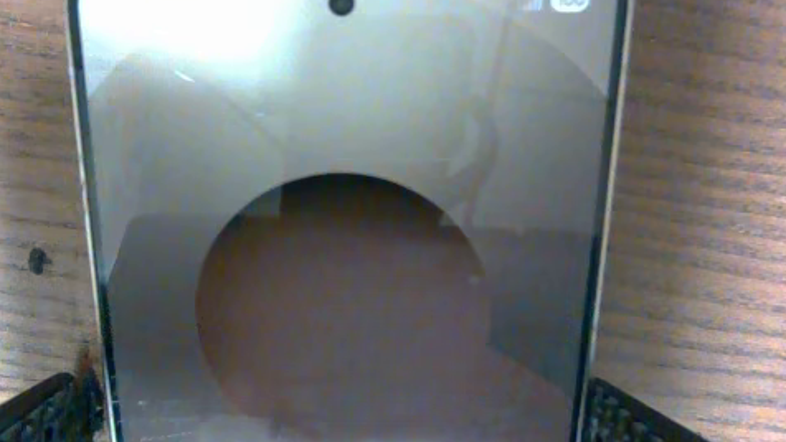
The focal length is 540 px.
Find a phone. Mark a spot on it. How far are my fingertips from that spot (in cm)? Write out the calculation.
Where the fingertips would meet: at (325, 408), depth ≈ 9.5 cm
Phone: at (347, 119), depth ≈ 8.2 cm
Ahead = object depth - fingertip depth = 8.2 - 9.5 = -1.3 cm
Right of the fingertips ≈ 0.3 cm
Down from the fingertips ≈ -4.9 cm
Total distance = √(ahead² + right² + down²) = √((-1.3)² + 0.3² + (-4.9)²) = 5.1 cm
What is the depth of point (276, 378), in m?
0.092
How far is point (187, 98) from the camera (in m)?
0.081
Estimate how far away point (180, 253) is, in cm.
8.7
